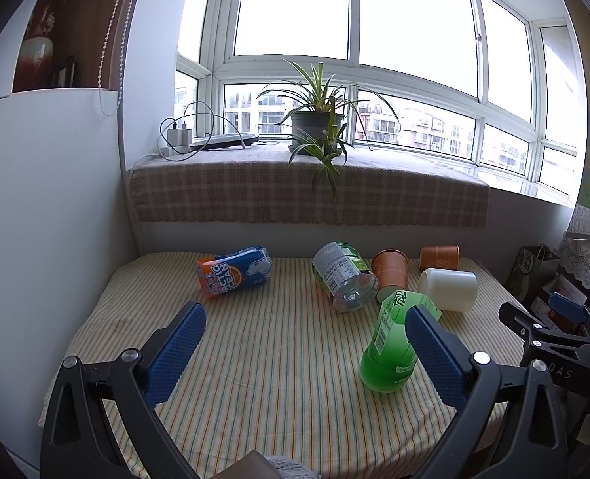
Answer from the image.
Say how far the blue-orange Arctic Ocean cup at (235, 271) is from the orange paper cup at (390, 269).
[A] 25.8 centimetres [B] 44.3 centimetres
A
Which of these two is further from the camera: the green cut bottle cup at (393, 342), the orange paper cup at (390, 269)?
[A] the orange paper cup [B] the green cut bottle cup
A
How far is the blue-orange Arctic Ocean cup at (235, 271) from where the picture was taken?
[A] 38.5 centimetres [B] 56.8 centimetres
A
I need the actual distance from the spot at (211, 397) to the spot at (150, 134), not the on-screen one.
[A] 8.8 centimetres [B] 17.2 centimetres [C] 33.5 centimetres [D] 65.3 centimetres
D
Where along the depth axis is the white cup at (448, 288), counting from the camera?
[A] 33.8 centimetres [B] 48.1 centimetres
A
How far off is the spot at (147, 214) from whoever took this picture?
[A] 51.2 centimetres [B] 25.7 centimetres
A
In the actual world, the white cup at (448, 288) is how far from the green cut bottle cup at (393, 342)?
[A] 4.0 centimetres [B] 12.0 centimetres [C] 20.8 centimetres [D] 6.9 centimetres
C
